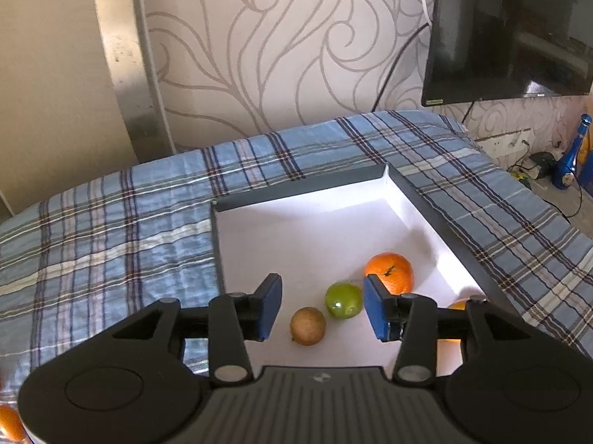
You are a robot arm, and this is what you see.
Pulling a string tight with the TV as the anchor and the brown kiwi as the far end, which way does it stretch in the image, left or right?
A. left
B. right
A
A curtain drawn sideways across the camera's view hides the TV sooner than the brown kiwi. Was it drawn from the left or right?
A. right
B. left
A
Would it be wrong to say the orange @ 390,273 is in the right half of the picture?
A. yes
B. no
B
Suppose a sound pulse were emitted from the camera. Which would it hit sooner, the orange @ 390,273 or the TV?
A. the TV
B. the orange
B
Suppose someone insists the orange @ 390,273 is not farther from the camera than the TV. Are they right or wrong?
A. right
B. wrong
A
